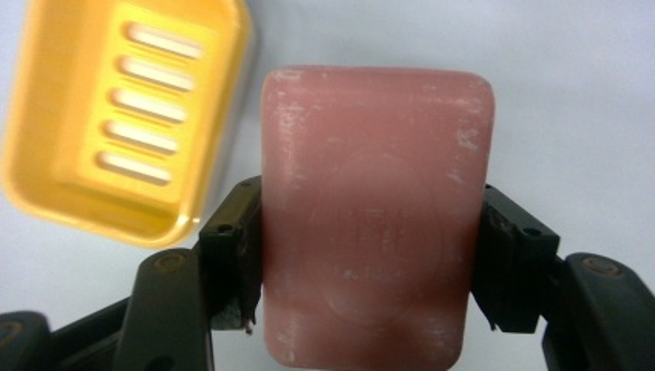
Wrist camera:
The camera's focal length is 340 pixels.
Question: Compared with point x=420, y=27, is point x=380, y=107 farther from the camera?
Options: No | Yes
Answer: No

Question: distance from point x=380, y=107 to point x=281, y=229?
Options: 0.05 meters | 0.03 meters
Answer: 0.03 meters

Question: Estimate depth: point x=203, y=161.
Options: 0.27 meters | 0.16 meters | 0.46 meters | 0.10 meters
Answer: 0.16 meters

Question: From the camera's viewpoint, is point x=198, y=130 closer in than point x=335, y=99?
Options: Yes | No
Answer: No

